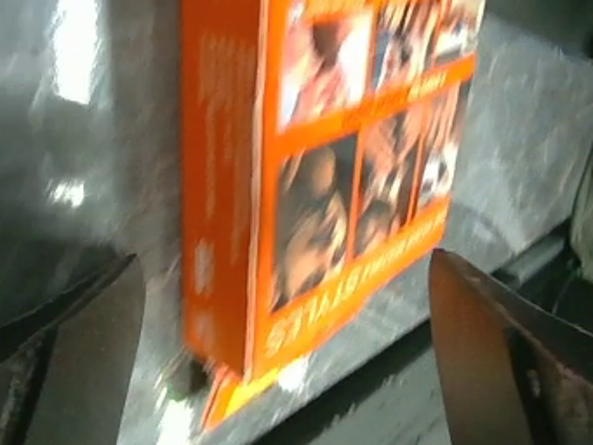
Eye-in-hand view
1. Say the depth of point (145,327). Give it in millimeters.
164
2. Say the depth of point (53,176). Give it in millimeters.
126
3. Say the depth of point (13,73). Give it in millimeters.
112
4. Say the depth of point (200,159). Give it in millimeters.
145
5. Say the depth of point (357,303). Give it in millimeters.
191
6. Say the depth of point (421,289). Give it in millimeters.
308
